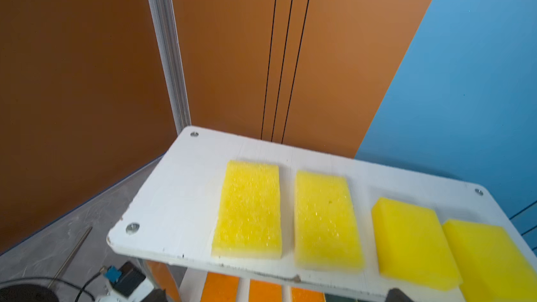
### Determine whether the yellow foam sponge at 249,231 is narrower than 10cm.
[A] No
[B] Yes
[B] Yes

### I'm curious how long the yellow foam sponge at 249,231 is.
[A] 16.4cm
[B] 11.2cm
[B] 11.2cm

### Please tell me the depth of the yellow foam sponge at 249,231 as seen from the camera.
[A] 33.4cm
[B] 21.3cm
[B] 21.3cm

